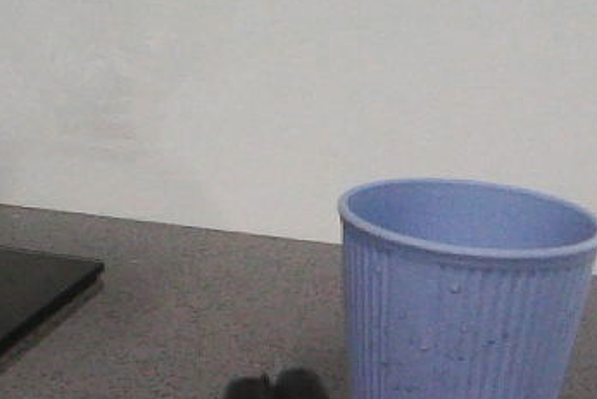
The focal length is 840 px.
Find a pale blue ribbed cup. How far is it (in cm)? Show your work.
Position in the image: (468, 275)
Edge pixels: (347, 331), (560, 389)
Apparent size = sqrt((560 - 347)^2 + (389 - 331)^2) = 221 px
True size: about 6.7 cm
Depth = focal length * true size / apparent size = 840 * 6.7 / 221 = 25.5 cm
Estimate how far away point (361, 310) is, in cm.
26.2
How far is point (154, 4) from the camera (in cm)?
55.6
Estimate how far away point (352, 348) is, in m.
0.27
